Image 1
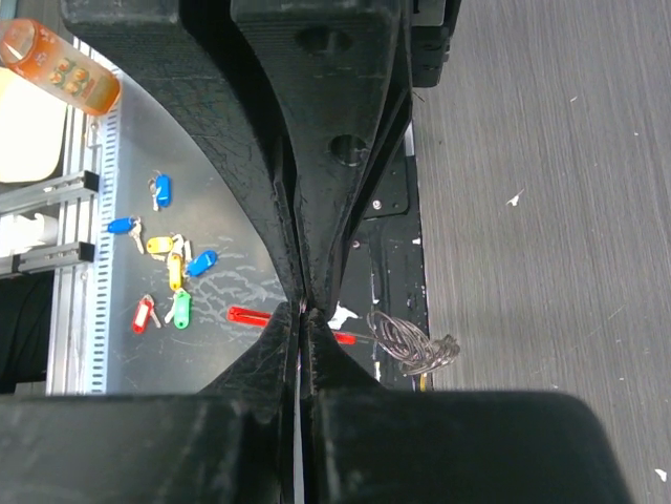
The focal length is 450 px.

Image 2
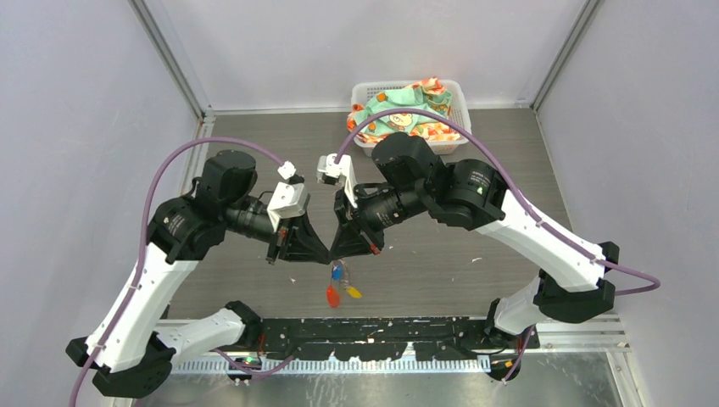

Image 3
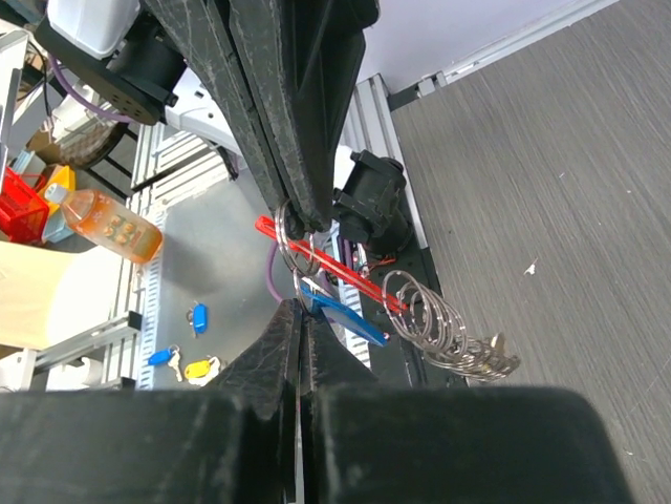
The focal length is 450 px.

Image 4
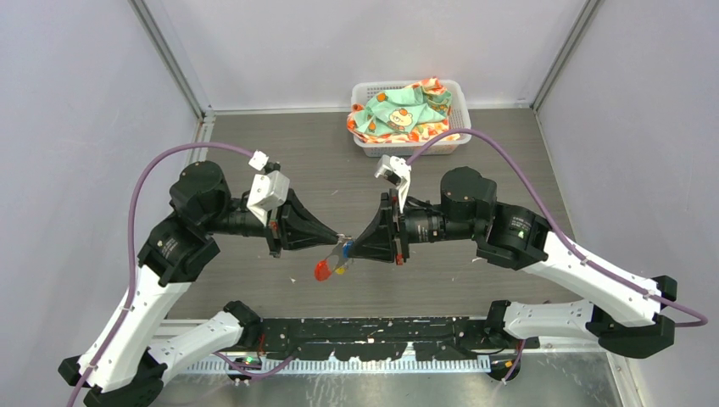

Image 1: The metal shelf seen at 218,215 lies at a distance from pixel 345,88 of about 22 in.
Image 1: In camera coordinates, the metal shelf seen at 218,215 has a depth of 24 in.
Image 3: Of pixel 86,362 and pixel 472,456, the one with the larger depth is pixel 86,362.
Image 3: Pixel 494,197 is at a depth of 22 in.
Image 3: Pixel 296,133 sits 5 in from the camera.
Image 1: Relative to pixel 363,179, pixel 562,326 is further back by 14 in.
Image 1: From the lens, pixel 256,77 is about 3 in away.
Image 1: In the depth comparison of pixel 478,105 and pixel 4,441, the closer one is pixel 4,441.
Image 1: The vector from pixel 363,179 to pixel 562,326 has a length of 16 in.
